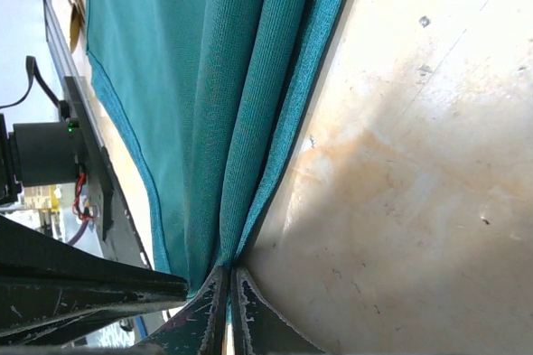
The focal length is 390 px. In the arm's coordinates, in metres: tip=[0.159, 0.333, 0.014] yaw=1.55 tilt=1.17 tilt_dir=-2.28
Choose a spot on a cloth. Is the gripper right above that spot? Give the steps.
Cloth: at (205, 63)
Spot straight below the gripper: (231, 273)
Offset right in the picture: about 0.009 m (measured in the arm's xy plane; from this camera angle, the point appears left of the landing spot)
Offset up in the picture: about 0.073 m
Picture right, in the arm's axes = (cos(yaw), sin(yaw)) = (cos(1.55), sin(1.55)) = (0.021, 1.000)
Picture up, in the arm's axes = (-sin(yaw), cos(yaw)) = (-1.000, 0.021)
Move = offset right * picture right + offset up * picture up = 0.009 * (0.021, 1.000) + 0.073 * (-1.000, 0.021) = (-0.073, 0.011) m
Goal = tip + move = (0.159, 0.333) + (-0.073, 0.011) = (0.086, 0.344) m
Distance to move = sqrt((-0.073)^2 + 0.011^2) = 0.074 m
Lined up (within 0.02 m)? 0.074 >= 0.02, so no
